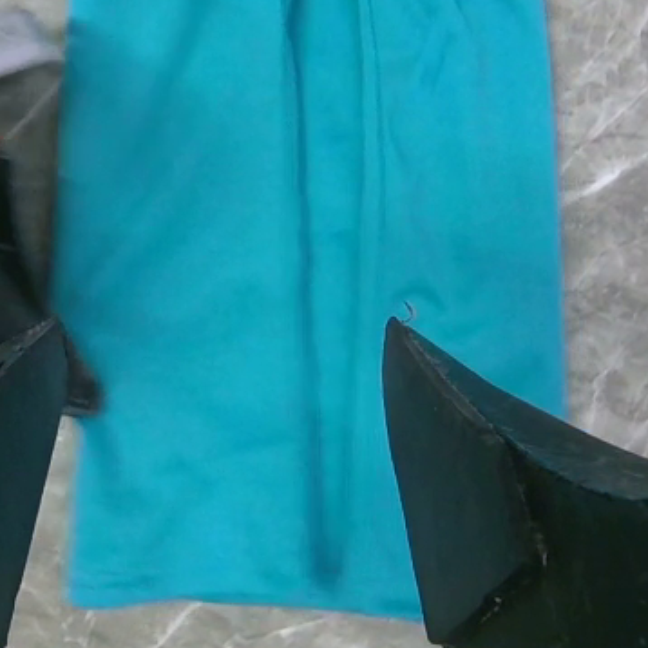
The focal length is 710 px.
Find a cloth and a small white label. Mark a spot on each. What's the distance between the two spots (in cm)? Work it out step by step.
Cloth: pixel (310, 147), depth ≈ 32.8 cm
Small white label: pixel (4, 42), depth ≈ 29.4 cm
Offset in the image plane ≈ 13.5 cm
Depth offset = 32.8 - 29.4 = 3.4 cm
Distance = √(offset in the image plane² + depth offset²) = √(13.5² + 3.4²) = 13.9 cm
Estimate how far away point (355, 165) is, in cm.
32.7
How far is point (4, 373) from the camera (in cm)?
11.3
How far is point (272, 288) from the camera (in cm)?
32.4
